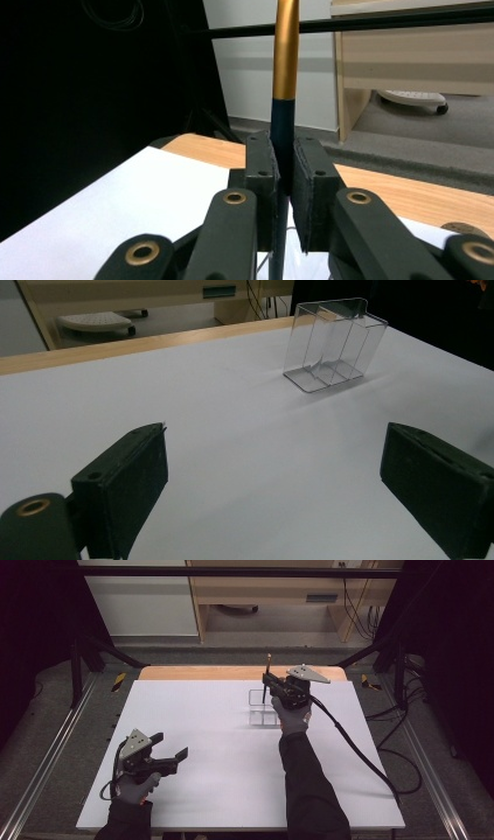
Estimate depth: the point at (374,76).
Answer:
Roughly 1.25 meters
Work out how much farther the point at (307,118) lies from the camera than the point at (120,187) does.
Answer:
Roughly 1.05 meters
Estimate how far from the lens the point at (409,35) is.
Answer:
Roughly 1.08 meters
